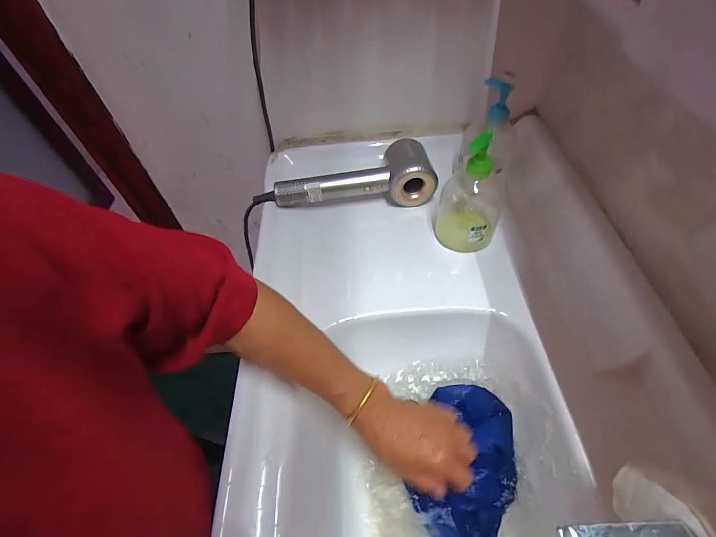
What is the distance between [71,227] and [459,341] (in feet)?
1.428

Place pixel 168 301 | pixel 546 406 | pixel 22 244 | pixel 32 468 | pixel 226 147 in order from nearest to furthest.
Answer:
1. pixel 32 468
2. pixel 22 244
3. pixel 168 301
4. pixel 546 406
5. pixel 226 147

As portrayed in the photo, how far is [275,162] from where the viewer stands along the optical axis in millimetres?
655

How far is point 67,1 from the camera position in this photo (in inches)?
20.46

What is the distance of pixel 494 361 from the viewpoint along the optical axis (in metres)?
0.492

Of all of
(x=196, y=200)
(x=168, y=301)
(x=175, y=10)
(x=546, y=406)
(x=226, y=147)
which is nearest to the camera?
(x=168, y=301)

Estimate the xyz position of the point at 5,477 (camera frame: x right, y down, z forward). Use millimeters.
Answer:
(-149, 88, 154)

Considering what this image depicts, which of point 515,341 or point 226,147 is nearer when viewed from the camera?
point 515,341

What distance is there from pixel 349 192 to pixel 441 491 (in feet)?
1.396

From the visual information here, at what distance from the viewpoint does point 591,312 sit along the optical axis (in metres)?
0.626

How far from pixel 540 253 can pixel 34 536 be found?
69.8cm

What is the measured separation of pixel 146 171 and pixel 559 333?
849 millimetres

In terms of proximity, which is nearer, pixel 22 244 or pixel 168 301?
pixel 22 244

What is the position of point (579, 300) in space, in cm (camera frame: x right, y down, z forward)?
(39.5, 5.8, 63.6)

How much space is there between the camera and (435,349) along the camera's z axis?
1.655 ft

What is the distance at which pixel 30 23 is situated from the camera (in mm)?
520

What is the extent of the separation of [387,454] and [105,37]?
694 millimetres

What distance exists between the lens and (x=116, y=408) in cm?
22.7

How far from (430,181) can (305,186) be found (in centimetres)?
19.6

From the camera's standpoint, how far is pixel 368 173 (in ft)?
1.884

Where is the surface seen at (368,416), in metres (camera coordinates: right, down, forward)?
(0.011, 0.147, 0.356)

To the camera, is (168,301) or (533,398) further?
(533,398)

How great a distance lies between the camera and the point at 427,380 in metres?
0.509
